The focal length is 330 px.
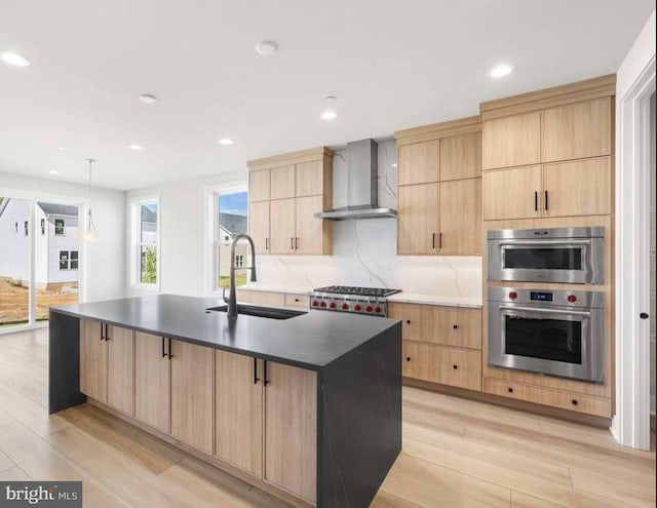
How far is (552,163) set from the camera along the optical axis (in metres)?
2.72

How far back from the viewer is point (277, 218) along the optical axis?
4598mm

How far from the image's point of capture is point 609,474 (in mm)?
2055

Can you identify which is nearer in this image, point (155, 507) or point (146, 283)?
point (155, 507)

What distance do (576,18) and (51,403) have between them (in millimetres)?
4596

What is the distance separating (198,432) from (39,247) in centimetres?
588

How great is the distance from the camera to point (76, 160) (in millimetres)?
4758

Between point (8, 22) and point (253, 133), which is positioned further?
point (253, 133)

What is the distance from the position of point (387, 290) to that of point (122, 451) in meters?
2.73

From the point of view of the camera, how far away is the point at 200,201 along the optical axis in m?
5.86

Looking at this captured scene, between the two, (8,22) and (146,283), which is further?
(146,283)

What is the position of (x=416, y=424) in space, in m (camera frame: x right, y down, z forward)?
(0.70, 1.36, 2.67)

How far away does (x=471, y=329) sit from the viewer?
9.98 feet

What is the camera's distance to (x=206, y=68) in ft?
7.94

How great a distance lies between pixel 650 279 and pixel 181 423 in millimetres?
3218

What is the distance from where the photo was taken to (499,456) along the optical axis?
2.24m

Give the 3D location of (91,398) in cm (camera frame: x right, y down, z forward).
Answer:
(-207, 127, 293)

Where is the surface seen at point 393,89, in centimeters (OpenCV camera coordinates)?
(54, -135, 275)

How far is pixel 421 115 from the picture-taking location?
3.28m

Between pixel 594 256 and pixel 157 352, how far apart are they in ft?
10.8

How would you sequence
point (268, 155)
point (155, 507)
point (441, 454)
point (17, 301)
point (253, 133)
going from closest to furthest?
point (155, 507), point (441, 454), point (253, 133), point (268, 155), point (17, 301)

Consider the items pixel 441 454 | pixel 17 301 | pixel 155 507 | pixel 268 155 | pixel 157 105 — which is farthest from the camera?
pixel 17 301

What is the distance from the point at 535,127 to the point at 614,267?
4.13 feet
